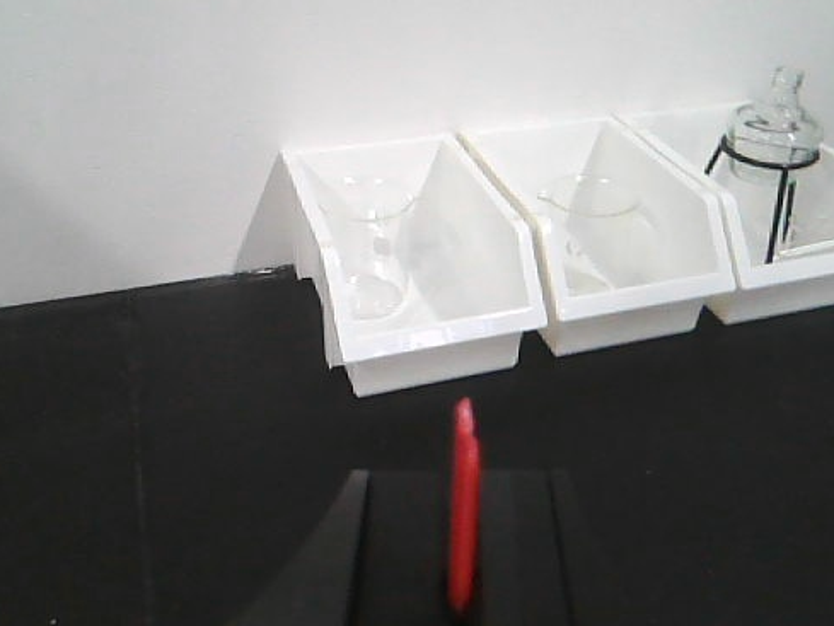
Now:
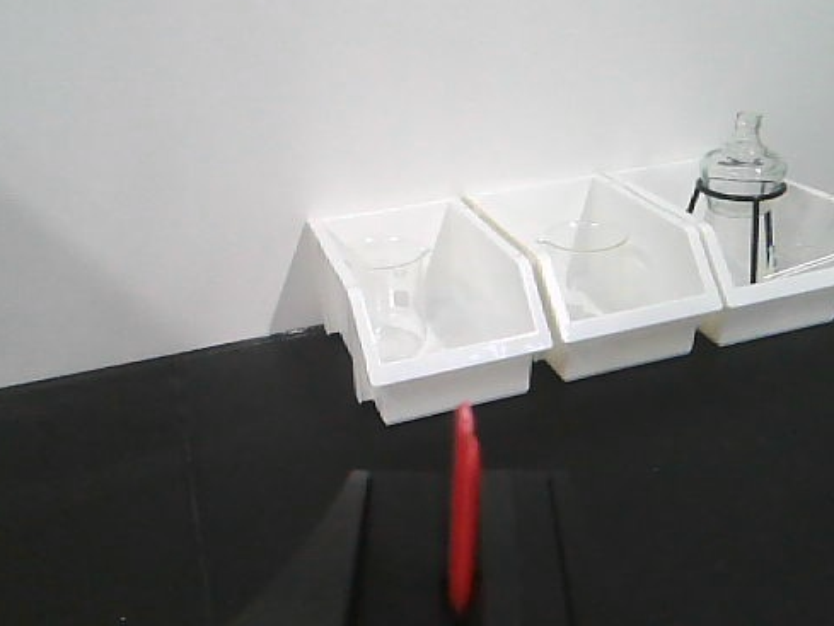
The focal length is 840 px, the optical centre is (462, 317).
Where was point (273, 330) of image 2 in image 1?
[238, 267]
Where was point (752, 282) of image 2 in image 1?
[770, 260]
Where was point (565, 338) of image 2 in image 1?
[560, 315]
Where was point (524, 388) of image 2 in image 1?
[511, 362]
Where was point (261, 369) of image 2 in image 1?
[223, 316]
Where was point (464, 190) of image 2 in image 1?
[460, 125]
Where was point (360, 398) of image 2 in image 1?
[330, 363]
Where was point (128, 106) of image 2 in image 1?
[75, 7]
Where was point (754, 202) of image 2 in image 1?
[782, 171]
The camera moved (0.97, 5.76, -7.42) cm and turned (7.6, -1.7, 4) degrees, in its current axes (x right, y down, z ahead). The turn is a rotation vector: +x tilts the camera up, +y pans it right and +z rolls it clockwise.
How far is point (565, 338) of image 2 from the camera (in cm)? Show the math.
Same point in image 1: (560, 315)
Lens distortion: small
With the camera's turn undone = (560, 315) rotated by (-7.6, 1.7, -4) degrees = (590, 419)
Parallax in y = 419 - 338 = 81 px
Pixels from centre = 419 - 317 = 102 px
Depth = (focal length * move down - pixels from centre * move ahead) / parallax = (840 * 5.76 - 102 * (-7.42)) / 81 = (4838.4 - (-756.84)) / 81 = 5595.24 / 81 = 69.1 cm
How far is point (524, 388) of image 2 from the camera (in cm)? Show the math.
Same point in image 1: (511, 362)
Lens distortion: small
With the camera's turn undone = (511, 362) rotated by (-7.6, 1.7, -4) degrees = (544, 471)
Parallax in y = 471 - 388 = 83 px
Pixels from centre = 471 - 317 = 154 px
Depth = (focal length * move down - pixels from centre * move ahead) / parallax = (840 * 5.76 - 154 * (-7.42)) / 83 = (4838.4 - (-1142.68)) / 83 = 5981.08 / 83 = 72.1 cm
